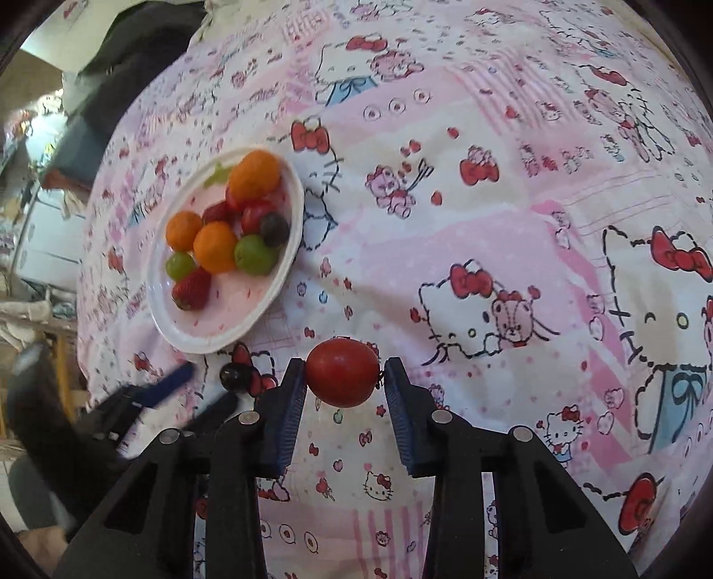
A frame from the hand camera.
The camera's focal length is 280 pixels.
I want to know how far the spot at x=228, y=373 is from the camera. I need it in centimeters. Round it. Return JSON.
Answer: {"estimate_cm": 19}
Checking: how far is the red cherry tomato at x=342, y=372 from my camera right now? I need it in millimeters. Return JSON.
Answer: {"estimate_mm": 108}
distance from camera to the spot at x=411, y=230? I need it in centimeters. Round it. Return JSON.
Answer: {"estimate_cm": 17}
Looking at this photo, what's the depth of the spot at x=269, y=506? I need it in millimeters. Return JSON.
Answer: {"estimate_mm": 148}
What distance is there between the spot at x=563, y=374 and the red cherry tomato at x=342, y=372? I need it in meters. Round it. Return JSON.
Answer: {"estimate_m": 0.12}
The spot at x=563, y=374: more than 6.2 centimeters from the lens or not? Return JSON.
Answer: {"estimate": true}
